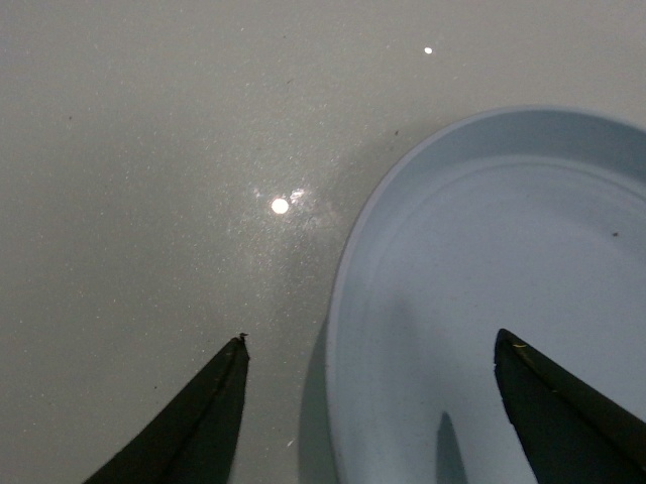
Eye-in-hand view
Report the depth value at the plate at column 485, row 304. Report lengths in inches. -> 5.6
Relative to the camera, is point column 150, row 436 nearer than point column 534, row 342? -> yes
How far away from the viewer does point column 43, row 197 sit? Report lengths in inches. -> 5.4
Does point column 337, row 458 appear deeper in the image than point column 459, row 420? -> no
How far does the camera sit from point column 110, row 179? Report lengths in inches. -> 5.6
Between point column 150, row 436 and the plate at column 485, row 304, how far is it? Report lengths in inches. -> 4.5
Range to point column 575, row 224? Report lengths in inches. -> 6.4
